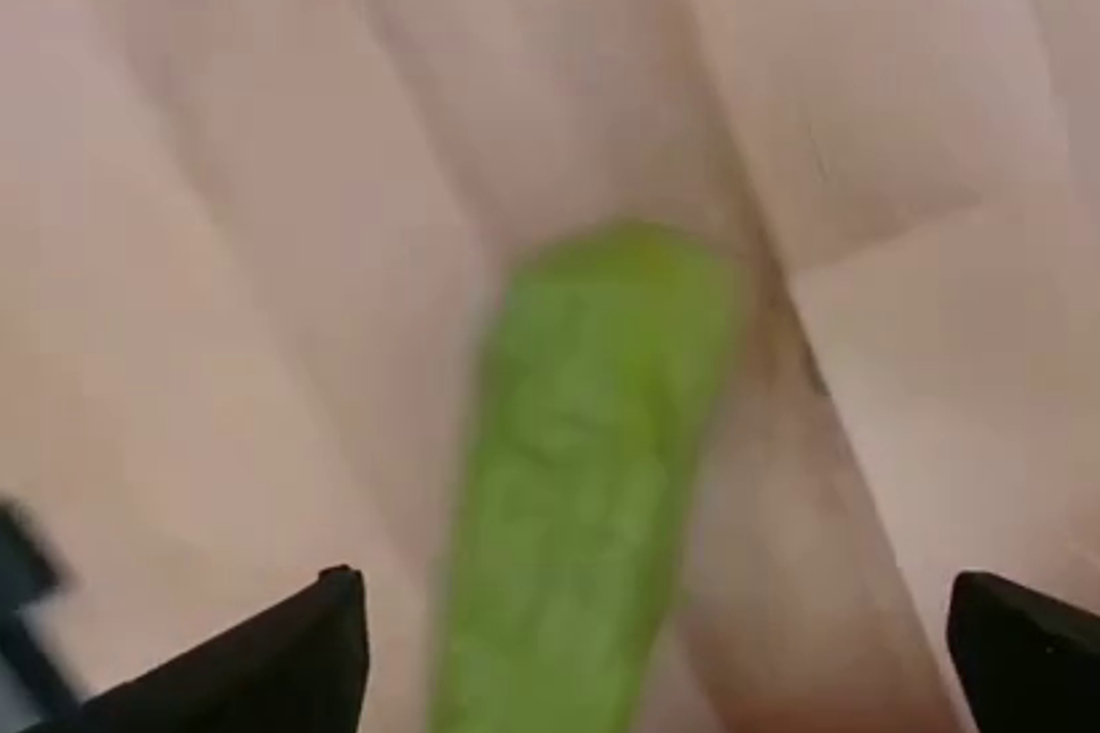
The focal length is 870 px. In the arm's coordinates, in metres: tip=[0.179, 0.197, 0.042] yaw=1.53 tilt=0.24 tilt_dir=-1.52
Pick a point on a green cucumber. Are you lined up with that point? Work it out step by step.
Green cucumber: at (566, 520)
Spot straight below the gripper: (699, 505)
Offset right in the picture ≈ -0.019 m
Offset up in the picture ≈ 0.000 m
Picture right, in the arm's axes = (cos(yaw), sin(yaw)) = (cos(1.53), sin(1.53)) = (0.041, 0.999)
Picture up, in the arm's axes = (-sin(yaw), cos(yaw)) = (-0.999, 0.041)
Move = offset right × picture right + offset up × picture up = -0.019 × (0.041, 0.999) + 0.000 × (-0.999, 0.041) = (-0.001, -0.019) m
Goal = tip + move = (0.179, 0.197) + (-0.001, -0.019) = (0.178, 0.178) m
Distance to move = √((-0.001)² + (-0.019)²) = 0.019 m
Lined up (within 0.02 m)? 0.019 < 0.02, so yes
